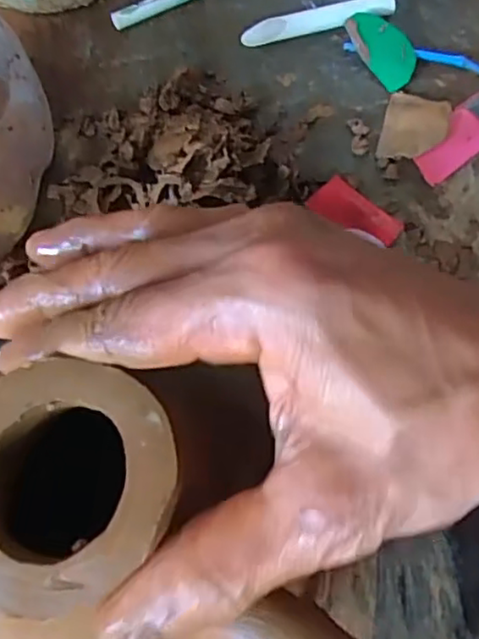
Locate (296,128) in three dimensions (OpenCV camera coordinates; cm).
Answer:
(5.1, -16.9, 55.5)

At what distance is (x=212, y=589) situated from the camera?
16.3 cm

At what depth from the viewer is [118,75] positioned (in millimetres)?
588

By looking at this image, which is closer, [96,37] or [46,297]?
[46,297]

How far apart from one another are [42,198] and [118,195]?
6.1cm

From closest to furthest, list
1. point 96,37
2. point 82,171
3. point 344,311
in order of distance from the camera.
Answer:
point 344,311 < point 82,171 < point 96,37

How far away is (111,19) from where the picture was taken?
609mm

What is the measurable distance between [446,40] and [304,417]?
53.5 centimetres

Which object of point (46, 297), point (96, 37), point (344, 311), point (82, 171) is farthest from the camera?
point (96, 37)

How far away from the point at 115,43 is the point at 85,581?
1.810ft

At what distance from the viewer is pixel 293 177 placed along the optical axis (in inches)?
20.03

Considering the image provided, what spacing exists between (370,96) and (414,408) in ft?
1.56

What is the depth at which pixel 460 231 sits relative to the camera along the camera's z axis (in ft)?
1.66

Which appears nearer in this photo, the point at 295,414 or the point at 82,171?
the point at 295,414

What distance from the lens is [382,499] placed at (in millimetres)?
162

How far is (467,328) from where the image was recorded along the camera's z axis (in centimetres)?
17.2

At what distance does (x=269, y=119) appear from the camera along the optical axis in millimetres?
557

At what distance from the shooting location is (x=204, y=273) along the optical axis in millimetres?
170

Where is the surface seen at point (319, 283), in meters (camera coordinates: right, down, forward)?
(0.020, -0.009, 0.159)

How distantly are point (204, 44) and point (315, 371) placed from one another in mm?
511

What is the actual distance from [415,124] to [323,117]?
0.08 metres

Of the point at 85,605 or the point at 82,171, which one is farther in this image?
the point at 82,171

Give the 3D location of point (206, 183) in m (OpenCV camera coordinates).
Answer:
(-0.024, -0.102, 0.478)
